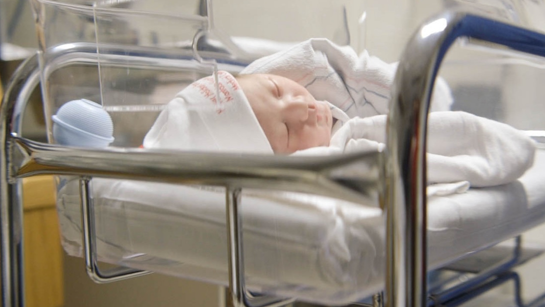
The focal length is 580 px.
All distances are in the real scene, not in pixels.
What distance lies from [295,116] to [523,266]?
1.87 ft

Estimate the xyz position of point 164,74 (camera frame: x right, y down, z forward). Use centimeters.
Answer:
(-12, -9, 65)

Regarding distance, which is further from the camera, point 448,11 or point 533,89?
point 533,89

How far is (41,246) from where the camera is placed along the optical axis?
3.90 feet

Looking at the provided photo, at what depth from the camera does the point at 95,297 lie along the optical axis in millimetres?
1500

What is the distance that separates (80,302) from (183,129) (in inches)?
44.3

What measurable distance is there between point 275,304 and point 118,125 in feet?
0.85

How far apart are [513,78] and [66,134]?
1.99 feet

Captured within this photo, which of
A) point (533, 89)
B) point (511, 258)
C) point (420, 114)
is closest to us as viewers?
point (420, 114)

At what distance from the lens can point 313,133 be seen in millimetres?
589

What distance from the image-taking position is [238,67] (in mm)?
689

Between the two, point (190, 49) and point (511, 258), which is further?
point (511, 258)

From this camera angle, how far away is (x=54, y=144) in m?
0.59

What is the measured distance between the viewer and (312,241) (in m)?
0.41

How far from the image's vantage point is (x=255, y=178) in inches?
16.4

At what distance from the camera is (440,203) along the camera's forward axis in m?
0.52

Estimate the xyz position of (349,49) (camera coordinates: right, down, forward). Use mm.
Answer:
(71, -95, 533)

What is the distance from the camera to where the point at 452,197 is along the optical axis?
1.78 feet

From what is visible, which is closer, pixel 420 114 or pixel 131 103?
pixel 420 114

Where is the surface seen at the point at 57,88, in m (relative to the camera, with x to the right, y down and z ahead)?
(-0.23, -0.07, 0.64)

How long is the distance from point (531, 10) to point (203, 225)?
53 cm

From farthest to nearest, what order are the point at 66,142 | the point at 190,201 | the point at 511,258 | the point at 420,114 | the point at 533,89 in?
the point at 511,258 → the point at 533,89 → the point at 66,142 → the point at 190,201 → the point at 420,114

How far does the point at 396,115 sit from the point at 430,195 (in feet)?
0.61
